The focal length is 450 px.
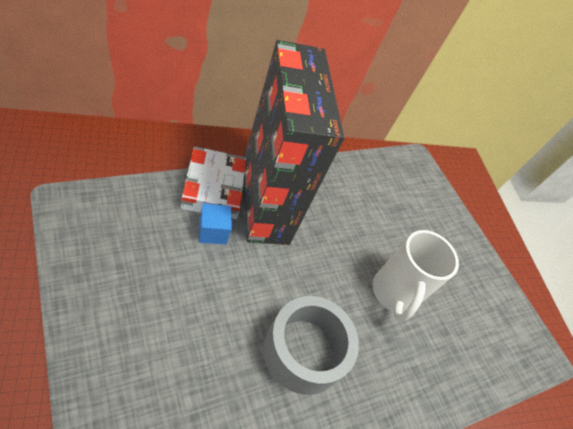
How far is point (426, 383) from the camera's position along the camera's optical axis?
0.558 metres

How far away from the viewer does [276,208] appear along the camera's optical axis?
54.9 centimetres

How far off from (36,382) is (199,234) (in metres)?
0.242

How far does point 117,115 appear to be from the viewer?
103.4 centimetres

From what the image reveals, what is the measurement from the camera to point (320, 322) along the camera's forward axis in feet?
1.820

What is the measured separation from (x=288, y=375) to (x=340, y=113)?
78.9 cm

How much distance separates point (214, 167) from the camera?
0.634 m

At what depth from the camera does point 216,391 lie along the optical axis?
489 millimetres

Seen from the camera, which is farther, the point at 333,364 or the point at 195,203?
the point at 195,203

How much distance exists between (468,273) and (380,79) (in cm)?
56.0

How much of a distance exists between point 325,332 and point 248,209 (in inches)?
7.57

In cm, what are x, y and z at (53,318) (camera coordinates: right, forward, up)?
(-25.4, 48.8, -11.3)

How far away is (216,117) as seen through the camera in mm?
1083

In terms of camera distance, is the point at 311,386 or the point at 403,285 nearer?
the point at 311,386

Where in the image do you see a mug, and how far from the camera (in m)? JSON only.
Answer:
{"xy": [412, 280], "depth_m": 0.545}

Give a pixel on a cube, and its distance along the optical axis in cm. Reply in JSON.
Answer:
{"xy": [215, 224], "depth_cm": 56.8}

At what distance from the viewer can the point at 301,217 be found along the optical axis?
57.0cm

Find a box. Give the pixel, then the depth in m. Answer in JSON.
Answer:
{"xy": [214, 180], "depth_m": 0.620}

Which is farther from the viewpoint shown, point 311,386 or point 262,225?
point 262,225

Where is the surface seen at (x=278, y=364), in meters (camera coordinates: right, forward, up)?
(-0.008, 0.487, -0.163)
